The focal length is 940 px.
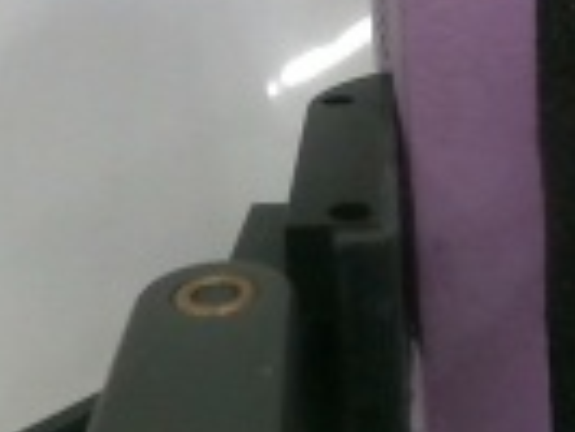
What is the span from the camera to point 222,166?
0.603ft

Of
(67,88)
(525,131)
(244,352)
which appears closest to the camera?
(244,352)

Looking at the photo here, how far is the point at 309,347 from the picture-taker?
84 millimetres

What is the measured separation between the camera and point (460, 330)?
0.098m

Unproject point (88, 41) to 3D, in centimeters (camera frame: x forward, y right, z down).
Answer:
(17.6, -3.4, -3.1)

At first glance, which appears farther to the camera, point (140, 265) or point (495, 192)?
point (140, 265)

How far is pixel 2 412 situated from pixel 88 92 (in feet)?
0.190

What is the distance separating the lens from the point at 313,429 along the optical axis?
0.279 ft

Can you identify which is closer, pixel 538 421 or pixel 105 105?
pixel 538 421

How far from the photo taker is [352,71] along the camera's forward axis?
0.192 m

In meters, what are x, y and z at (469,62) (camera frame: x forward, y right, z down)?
(0.091, 0.018, -0.015)

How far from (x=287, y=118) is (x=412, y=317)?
0.093m

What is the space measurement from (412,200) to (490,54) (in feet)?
0.055

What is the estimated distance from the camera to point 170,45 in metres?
0.180

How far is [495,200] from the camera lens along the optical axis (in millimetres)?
95

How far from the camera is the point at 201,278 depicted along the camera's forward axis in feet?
0.268

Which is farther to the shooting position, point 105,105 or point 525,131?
point 105,105

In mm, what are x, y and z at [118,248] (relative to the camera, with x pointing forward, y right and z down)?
(179, -29, 6)

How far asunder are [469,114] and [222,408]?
0.042 m

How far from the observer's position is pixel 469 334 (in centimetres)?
9.8

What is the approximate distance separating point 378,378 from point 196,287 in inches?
0.69

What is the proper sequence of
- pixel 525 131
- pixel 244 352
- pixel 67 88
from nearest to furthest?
1. pixel 244 352
2. pixel 525 131
3. pixel 67 88

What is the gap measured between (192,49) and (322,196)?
0.102 meters
